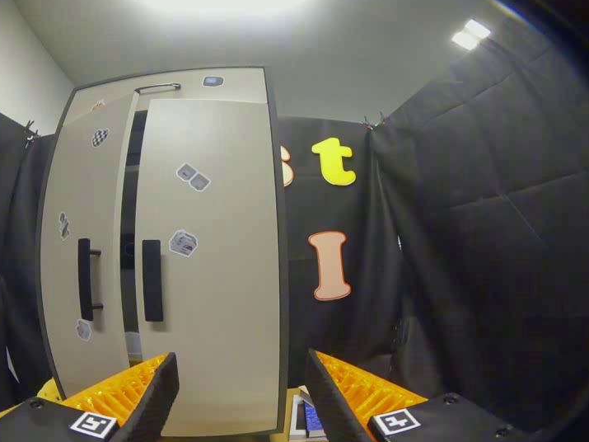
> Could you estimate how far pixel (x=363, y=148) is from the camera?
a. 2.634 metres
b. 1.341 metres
b
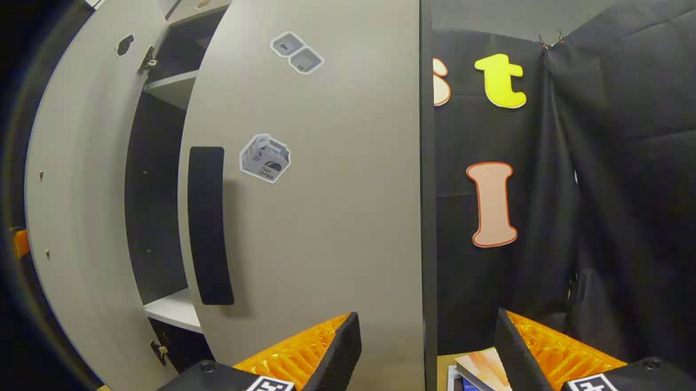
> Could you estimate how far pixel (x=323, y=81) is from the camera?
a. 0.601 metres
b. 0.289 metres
b
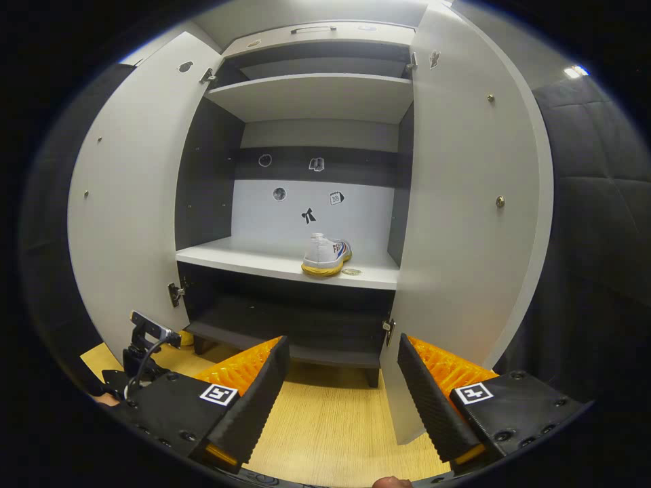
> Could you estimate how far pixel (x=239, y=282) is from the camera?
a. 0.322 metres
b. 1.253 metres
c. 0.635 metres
c
